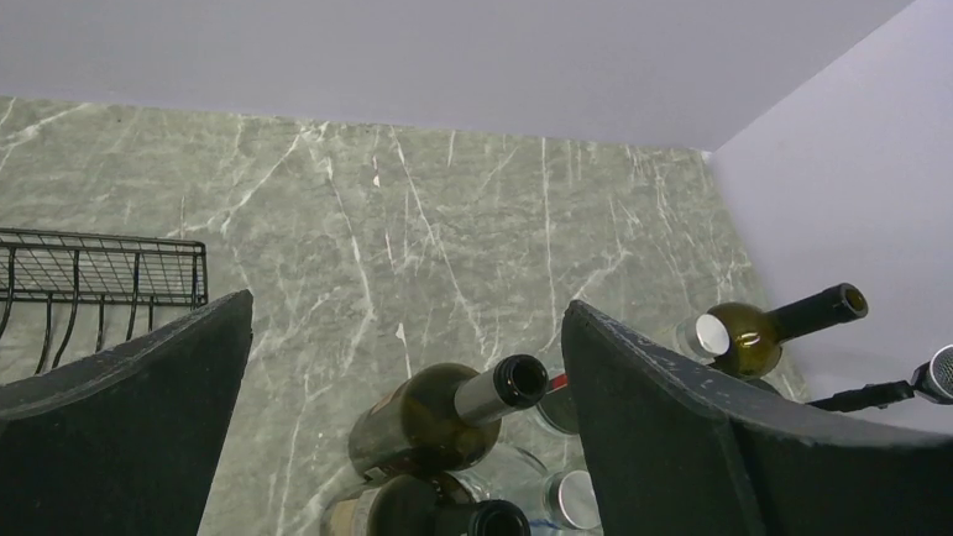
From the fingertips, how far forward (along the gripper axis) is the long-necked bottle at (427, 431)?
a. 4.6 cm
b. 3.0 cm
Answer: a
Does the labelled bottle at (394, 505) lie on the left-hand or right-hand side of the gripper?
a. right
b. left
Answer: b
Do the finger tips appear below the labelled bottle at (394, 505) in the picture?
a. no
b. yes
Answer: a
